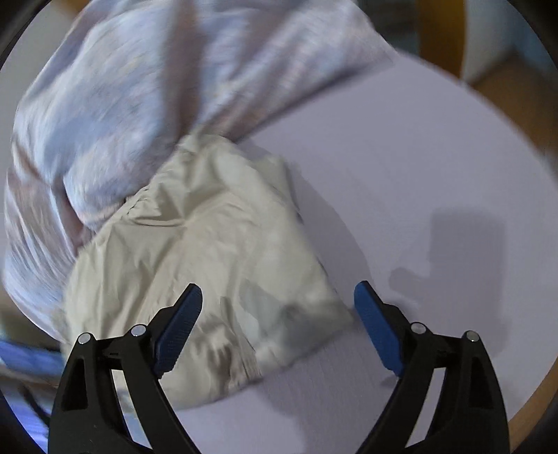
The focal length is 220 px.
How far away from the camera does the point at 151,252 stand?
185mm

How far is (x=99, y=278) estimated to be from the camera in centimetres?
16.5

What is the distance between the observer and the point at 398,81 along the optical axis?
21.1 centimetres

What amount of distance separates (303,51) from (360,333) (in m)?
0.309

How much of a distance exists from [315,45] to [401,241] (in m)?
0.248

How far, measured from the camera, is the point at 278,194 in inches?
6.71

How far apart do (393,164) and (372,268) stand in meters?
0.103

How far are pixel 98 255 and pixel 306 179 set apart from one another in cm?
24.3

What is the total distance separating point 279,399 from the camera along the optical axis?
0.148 m

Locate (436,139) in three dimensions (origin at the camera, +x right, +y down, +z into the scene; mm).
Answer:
(167, -92, 169)

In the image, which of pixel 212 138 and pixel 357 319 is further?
pixel 212 138

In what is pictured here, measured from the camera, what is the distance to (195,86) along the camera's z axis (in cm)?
20.4

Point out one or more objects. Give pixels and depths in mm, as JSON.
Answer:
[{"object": "duvet", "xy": [122, 87], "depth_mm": 155}]

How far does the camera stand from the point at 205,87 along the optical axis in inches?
8.21

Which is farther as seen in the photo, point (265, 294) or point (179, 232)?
point (179, 232)

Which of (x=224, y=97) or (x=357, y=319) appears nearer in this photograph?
(x=357, y=319)

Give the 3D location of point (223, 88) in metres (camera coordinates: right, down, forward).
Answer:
(-0.066, -0.164, 0.210)

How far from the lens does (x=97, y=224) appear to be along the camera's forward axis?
251 mm
